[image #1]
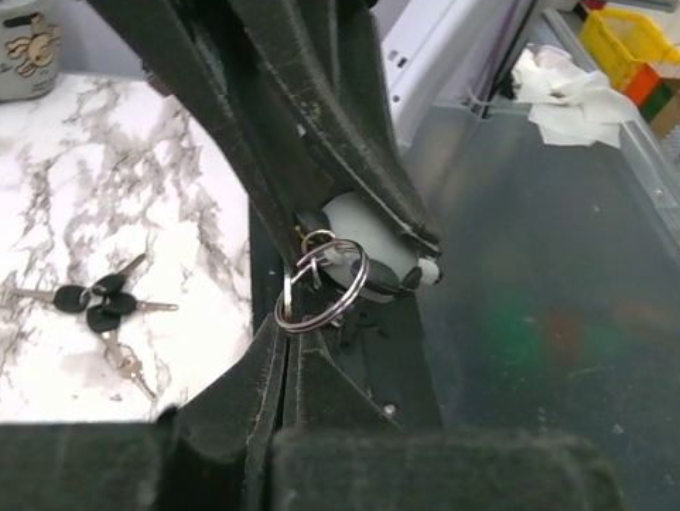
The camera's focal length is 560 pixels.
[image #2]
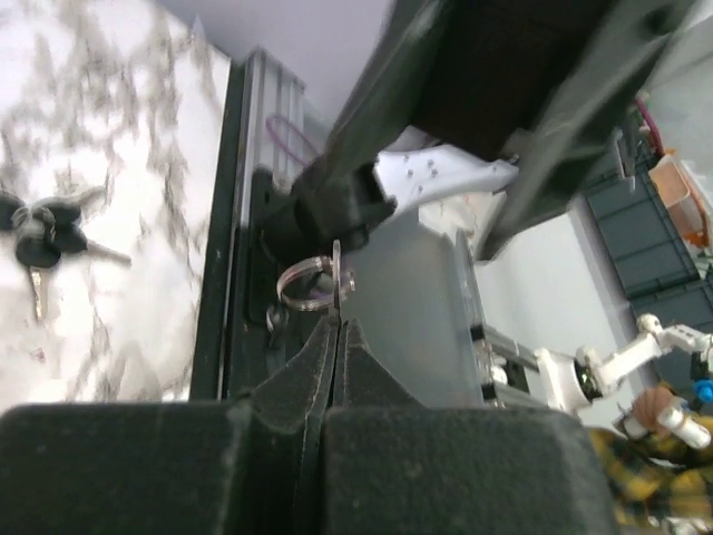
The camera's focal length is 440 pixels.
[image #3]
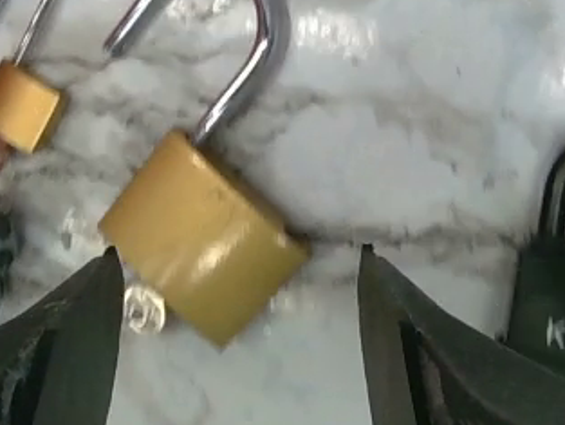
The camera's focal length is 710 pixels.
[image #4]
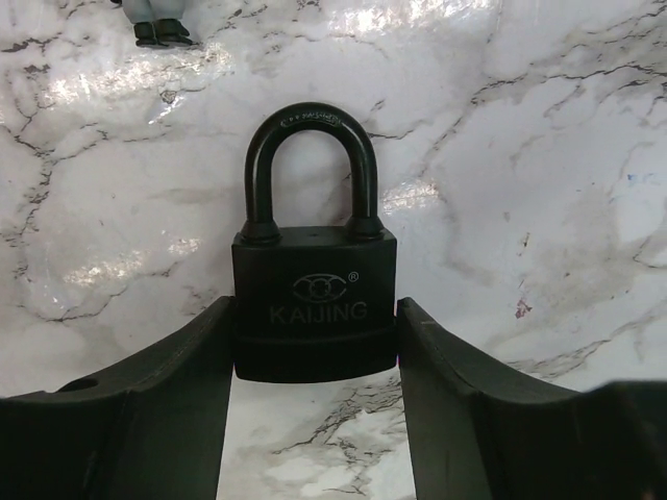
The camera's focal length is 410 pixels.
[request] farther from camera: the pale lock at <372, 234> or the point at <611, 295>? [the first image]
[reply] The point at <611, 295>
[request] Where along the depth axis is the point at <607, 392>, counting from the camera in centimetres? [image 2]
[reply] 93.2 centimeters
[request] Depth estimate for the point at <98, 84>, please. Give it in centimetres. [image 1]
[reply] 64.9 centimeters
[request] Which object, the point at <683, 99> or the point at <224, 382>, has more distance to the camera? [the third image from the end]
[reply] The point at <683, 99>
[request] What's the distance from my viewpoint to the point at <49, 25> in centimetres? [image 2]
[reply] 37.3 centimeters
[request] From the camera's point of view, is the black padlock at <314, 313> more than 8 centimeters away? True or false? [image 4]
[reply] True
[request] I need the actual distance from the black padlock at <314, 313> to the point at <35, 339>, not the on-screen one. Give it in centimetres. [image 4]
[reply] 10.8 centimeters
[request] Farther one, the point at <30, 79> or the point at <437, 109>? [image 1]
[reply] The point at <437, 109>
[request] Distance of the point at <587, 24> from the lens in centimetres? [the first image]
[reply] 251.8 centimeters
